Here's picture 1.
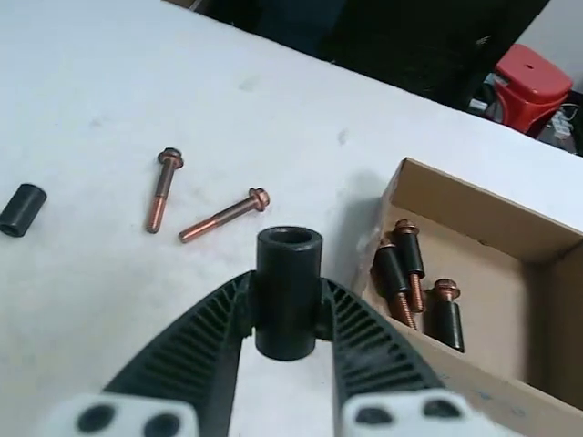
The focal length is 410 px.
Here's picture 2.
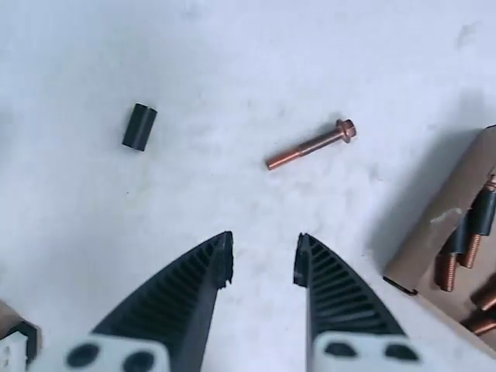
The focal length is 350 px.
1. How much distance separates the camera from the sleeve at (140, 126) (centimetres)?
26.3cm
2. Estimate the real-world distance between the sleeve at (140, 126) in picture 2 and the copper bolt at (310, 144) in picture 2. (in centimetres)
12.8cm
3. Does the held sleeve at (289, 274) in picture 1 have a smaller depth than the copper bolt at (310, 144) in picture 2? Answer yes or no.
Yes
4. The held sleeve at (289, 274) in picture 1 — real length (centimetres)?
4.3cm
